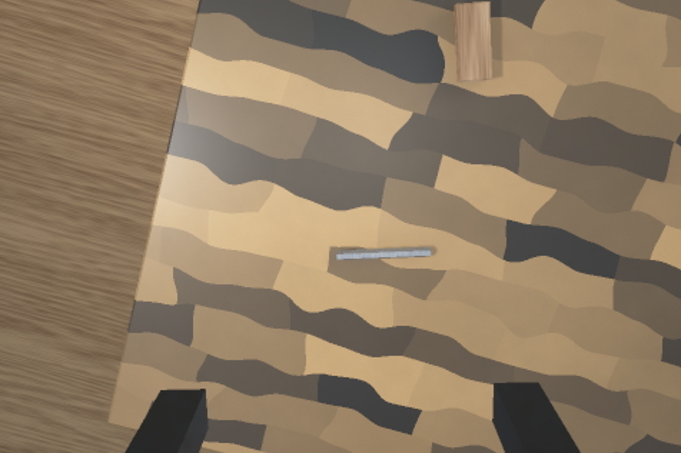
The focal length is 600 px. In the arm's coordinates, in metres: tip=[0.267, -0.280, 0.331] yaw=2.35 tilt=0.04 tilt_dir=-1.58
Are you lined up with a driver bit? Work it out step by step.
Driver bit: at (384, 253)
Going straight down, the gripper lands at: (359, 207)
Gap right in the image ~ 0.017 m
Gap up in the image ~ -0.032 m
Image right, in the arm's axes = (cos(yaw), sin(yaw)) = (cos(2.35), sin(2.35)) = (-0.703, 0.711)
Image up, in the arm's axes = (-sin(yaw), cos(yaw)) = (-0.711, -0.703)
Move = gap right * image right + gap up * image up = 0.017 * (-0.703, 0.711) + (-0.032) * (-0.711, -0.703) = (0.011, 0.035) m
Goal = tip + move = (0.267, -0.280) + (0.011, 0.035) = (0.278, -0.245) m
Length of the move = sqrt(0.011**2 + 0.035**2) = 0.037 m
Lined up (within 0.02 m)? 0.037 >= 0.02, so no
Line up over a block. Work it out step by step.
Block: at (472, 42)
Going straight down, the gripper lands at: (359, 207)
Gap right in the image ~ 0.076 m
Gap up in the image ~ 0.111 m
Image right, in the arm's axes = (cos(yaw), sin(yaw)) = (cos(2.35), sin(2.35)) = (-0.703, 0.711)
Image up, in the arm's axes = (-sin(yaw), cos(yaw)) = (-0.711, -0.703)
Move = gap right * image right + gap up * image up = 0.076 * (-0.703, 0.711) + 0.111 * (-0.711, -0.703) = (-0.132, -0.024) m
Goal = tip + move = (0.267, -0.280) + (-0.132, -0.024) = (0.135, -0.304) m
Length of the move = sqrt((-0.132)**2 + (-0.024)**2) = 0.134 m
Lined up to begin with (within 0.02 m)? 0.134 >= 0.02, so no
